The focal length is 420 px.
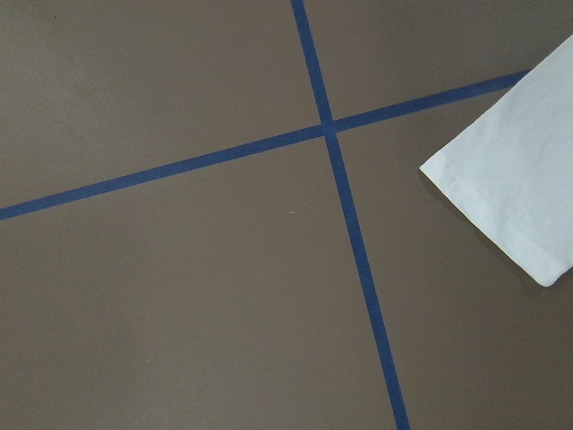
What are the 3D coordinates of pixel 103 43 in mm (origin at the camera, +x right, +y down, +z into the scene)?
(-157, -149, 356)

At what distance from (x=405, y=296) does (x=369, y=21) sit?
0.726 feet

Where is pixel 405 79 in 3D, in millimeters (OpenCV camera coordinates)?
(94, -110, 331)

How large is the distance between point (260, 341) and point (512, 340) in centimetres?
19.4

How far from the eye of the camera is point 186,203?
345 millimetres

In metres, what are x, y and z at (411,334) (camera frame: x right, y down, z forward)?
(0.097, 0.091, 0.325)

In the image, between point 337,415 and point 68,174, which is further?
point 68,174

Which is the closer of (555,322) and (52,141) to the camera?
(555,322)

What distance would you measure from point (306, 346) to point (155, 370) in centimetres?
12.8

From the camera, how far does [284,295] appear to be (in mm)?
336

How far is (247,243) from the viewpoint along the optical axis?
1.114ft

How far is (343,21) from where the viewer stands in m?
0.337

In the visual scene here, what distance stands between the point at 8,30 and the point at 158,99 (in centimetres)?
15.4

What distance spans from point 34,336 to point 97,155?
0.539 ft

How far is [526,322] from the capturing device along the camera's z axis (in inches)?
12.46

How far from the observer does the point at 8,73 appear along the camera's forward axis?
364mm

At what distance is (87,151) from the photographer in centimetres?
35.5

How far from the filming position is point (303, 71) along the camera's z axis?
339mm

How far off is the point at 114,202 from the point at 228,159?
104 mm

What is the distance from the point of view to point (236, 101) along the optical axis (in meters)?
0.344
